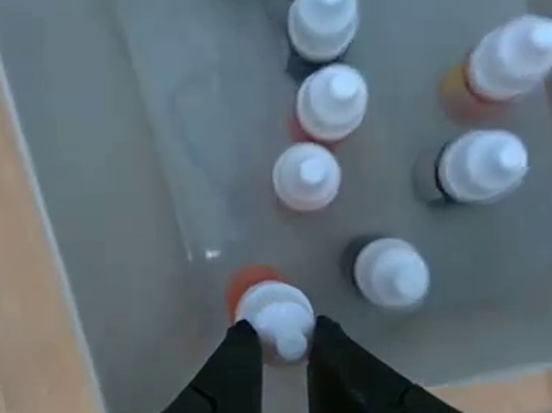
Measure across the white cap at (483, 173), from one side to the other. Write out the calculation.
Physical size ≈ 2.1 cm
Opposite edges: (483, 130), (483, 202)
Apparent size = 202 − 130 = 72 px
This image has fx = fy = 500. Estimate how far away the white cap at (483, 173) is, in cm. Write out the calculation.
Distance = focal length × physical size / apparent size = 500 × 2.1 / 72 = 14.6 cm
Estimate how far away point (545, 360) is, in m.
0.152
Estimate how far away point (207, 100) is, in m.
0.163
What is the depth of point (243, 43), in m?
0.161
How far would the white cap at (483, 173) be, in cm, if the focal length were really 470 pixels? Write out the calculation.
Distance = focal length × physical size / apparent size = 470 × 2.1 / 72 = 13.7 cm
